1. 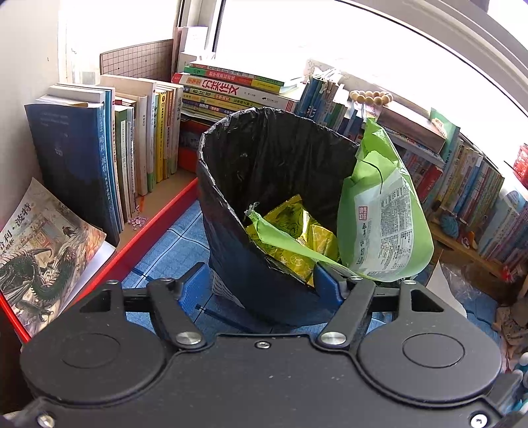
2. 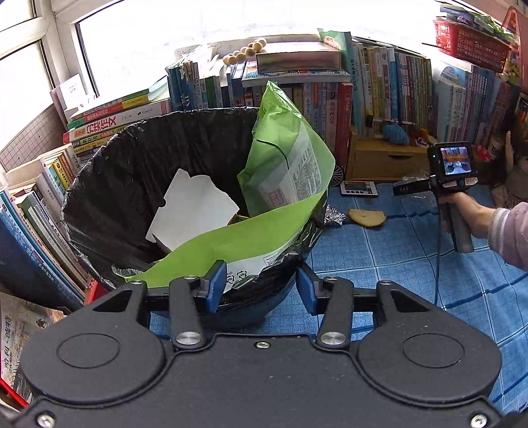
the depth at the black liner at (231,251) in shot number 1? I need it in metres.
0.210 metres
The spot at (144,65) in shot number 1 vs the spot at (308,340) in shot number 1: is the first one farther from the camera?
yes
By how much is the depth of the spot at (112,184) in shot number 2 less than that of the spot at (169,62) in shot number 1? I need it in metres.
0.310 metres
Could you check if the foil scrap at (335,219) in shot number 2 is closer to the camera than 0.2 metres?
no
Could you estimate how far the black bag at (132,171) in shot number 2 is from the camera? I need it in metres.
0.317 metres
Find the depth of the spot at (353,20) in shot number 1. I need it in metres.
0.525 metres
